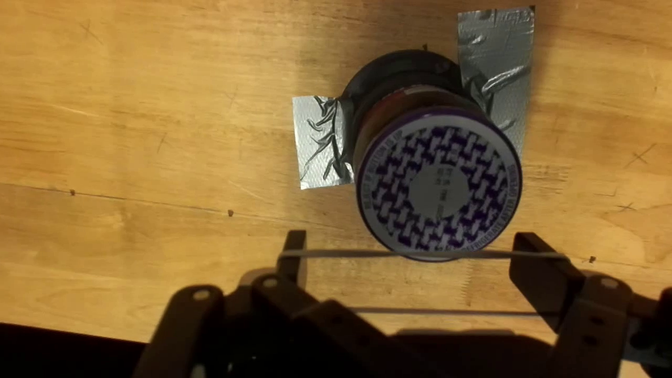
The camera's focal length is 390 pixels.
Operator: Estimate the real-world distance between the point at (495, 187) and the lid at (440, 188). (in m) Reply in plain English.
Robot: It comes to 0.022 metres.
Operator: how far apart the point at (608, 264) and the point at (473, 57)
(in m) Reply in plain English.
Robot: Estimated: 0.194 metres.
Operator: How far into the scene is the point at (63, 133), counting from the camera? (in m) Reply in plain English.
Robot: It's roughly 0.300 metres from the lens.
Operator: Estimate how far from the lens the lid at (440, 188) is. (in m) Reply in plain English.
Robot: That's 0.161 metres.
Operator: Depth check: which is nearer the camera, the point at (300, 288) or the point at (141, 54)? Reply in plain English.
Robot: That's the point at (300, 288).
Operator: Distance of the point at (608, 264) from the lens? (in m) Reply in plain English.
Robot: Roughly 0.298 metres from the viewpoint.
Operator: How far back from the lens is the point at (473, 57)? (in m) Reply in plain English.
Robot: The depth is 0.252 metres.
